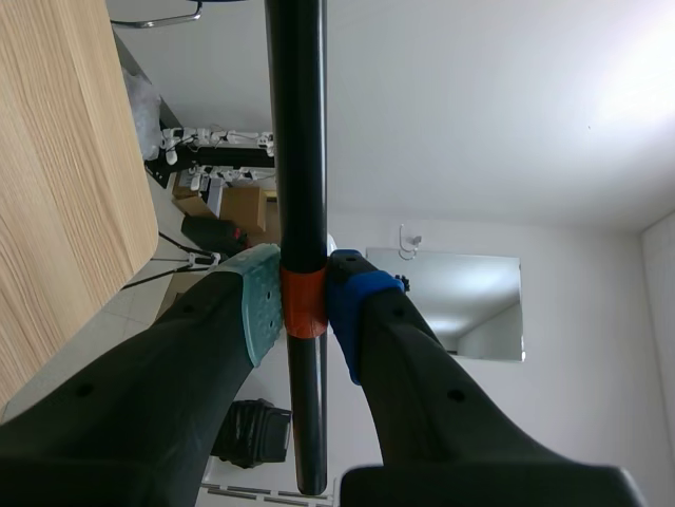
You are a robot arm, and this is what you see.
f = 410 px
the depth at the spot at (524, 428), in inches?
88.0in
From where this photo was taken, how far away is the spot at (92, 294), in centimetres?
44.8cm
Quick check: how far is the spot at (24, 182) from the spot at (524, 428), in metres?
2.488m
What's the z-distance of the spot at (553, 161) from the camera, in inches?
74.7in
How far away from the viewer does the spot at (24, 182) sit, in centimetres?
35.6cm
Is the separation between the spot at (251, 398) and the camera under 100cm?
no
